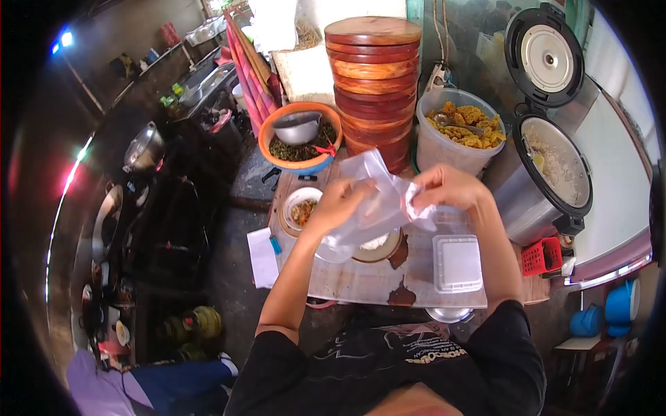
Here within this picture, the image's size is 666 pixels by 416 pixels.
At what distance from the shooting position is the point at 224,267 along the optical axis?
4.918ft

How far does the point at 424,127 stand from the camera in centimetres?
55.8

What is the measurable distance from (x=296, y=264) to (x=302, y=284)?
0.043 meters

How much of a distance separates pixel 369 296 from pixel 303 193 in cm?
41.7

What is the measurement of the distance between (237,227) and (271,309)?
5.092 ft

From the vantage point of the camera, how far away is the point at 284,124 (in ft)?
2.618

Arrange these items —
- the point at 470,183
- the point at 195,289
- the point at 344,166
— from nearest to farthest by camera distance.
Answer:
the point at 470,183
the point at 344,166
the point at 195,289

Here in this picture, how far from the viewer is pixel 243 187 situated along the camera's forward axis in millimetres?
1779

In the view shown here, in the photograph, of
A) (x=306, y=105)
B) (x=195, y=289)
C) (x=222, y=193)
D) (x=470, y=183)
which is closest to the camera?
(x=470, y=183)

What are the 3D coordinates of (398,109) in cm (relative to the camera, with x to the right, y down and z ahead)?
(16.0, -27.8, 51.4)

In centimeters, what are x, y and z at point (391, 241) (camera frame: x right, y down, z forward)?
(16.9, 9.4, 68.1)

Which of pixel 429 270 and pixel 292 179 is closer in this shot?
pixel 429 270

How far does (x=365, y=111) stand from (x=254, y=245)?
0.597 meters

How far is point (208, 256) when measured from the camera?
148.7cm

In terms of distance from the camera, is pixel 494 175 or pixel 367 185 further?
pixel 494 175

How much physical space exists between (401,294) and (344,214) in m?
0.429

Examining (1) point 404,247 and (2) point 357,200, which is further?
(1) point 404,247

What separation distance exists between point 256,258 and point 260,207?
1.126 metres

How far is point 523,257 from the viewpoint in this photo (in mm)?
556

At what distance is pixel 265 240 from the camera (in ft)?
2.475

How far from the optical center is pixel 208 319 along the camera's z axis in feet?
3.831

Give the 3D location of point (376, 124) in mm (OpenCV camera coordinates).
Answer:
(105, -248, 557)

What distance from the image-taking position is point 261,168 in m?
1.865
